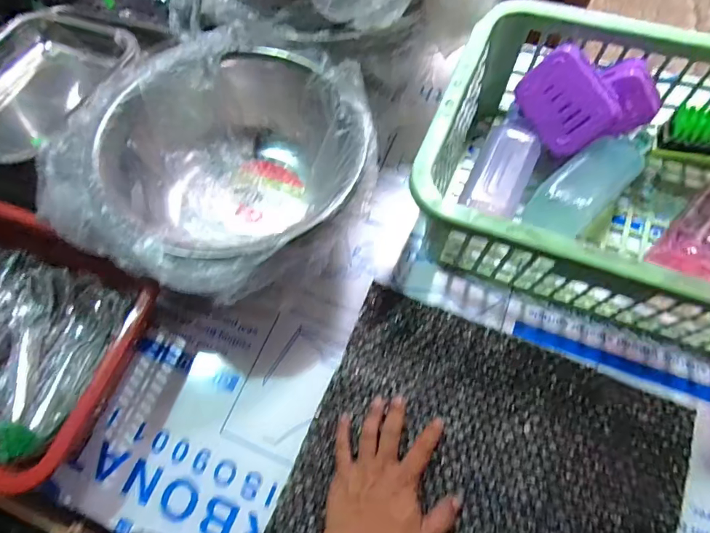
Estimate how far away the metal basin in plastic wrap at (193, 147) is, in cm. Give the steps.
Edges: (36, 171), (377, 171)
True size ≈ 38.3 cm
Size in pixels = 377 - 36 = 341 px
Focal length ≈ 440 px
Distance = focal length × true size / size in pixels = 440 × 38.3 / 341 = 49.4 cm
